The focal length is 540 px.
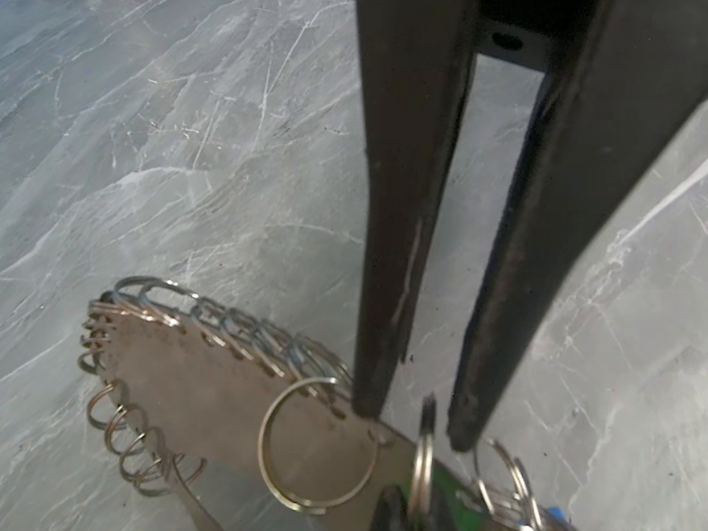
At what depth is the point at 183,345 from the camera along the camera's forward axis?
142 mm

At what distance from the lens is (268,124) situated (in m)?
0.36

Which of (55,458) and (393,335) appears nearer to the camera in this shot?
(393,335)

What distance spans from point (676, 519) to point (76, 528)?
22.3 centimetres

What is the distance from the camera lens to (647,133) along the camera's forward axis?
0.06m

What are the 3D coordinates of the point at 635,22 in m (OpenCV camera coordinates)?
(0.035, -0.028, 0.060)

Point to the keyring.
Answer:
(263,458)

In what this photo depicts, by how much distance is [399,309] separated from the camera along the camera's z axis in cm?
8.2

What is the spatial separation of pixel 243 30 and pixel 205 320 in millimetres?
359

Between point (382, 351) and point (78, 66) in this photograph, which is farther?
point (78, 66)

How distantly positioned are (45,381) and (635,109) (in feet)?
0.97

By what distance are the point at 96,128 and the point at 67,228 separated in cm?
9.3

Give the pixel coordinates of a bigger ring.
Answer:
[318, 444]

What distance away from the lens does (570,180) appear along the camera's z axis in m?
0.07

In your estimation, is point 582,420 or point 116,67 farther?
point 116,67

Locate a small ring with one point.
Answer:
(422, 468)

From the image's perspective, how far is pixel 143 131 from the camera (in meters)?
0.39

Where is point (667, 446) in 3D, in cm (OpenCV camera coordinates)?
(11.1, 5.9, 18.7)

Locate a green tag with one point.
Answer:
[463,515]

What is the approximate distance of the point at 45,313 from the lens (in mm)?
314

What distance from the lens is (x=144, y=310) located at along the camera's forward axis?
0.15 metres
